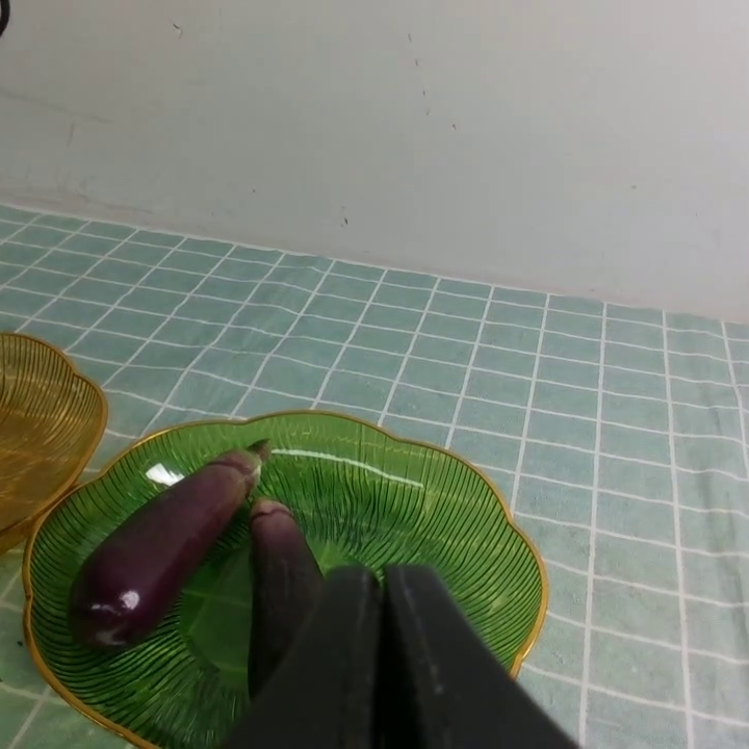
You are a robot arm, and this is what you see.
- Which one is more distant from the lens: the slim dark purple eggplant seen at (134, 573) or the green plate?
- The green plate
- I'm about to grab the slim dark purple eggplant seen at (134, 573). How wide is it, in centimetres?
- About 4.1 cm
